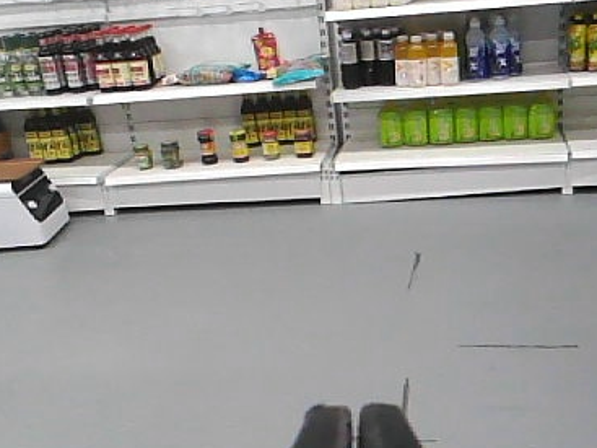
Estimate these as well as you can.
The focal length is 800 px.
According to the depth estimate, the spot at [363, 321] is 223cm from the camera.
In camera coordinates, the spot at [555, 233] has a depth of 268cm.
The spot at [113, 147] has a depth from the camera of 378cm.
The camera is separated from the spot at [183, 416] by 189cm.
